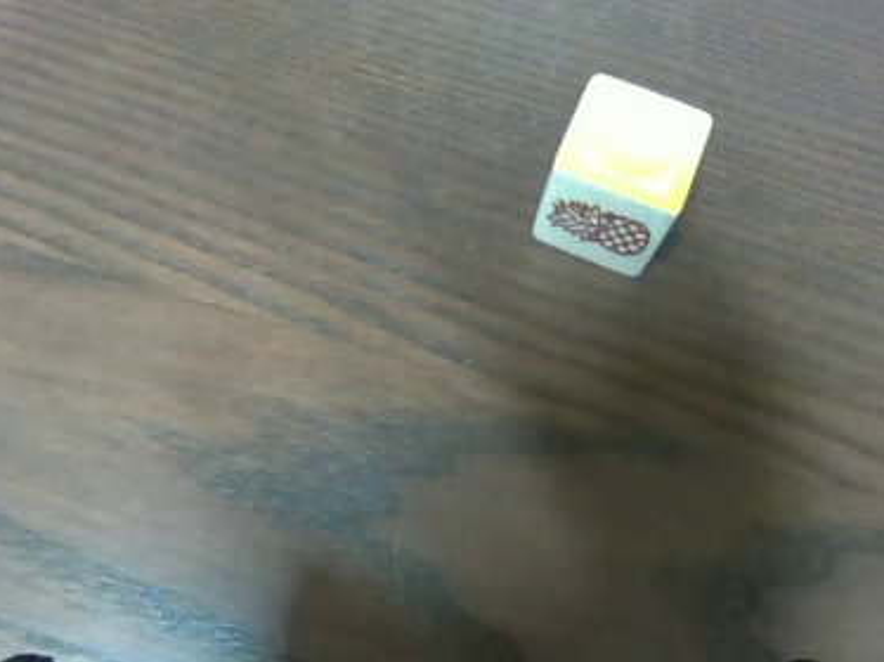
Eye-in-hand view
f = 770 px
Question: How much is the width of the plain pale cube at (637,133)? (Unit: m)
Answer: about 0.03 m

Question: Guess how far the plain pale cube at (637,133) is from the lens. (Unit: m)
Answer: about 0.17 m

